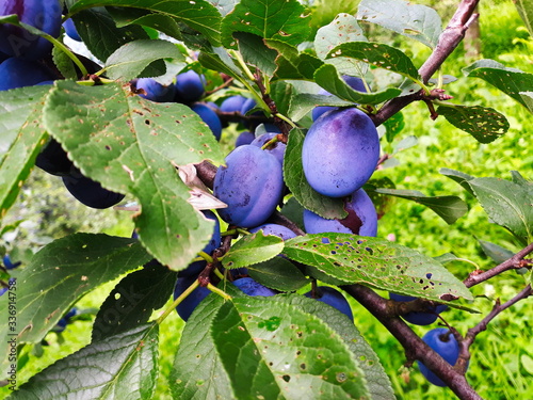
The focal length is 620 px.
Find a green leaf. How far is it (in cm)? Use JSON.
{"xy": [139, 158], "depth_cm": 21.5}
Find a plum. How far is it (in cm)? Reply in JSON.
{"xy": [340, 152], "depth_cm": 29.3}
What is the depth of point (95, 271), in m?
0.258
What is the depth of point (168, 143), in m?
0.226
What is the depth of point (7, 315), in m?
0.246
